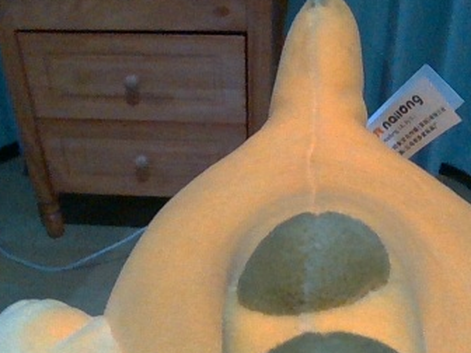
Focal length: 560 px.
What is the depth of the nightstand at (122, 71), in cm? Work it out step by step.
Real size ≈ 49.9 cm
Edge pixels: (13, 103), (282, 25)
Size in pixels = √((282 - 13)² + (103 - 25)²) = 280 px
Depth = focal length · real size / size in pixels = 560 · 49.9 / 280 = 99.8 cm
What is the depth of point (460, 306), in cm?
12.2
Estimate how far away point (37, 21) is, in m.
0.918
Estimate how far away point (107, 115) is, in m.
0.982
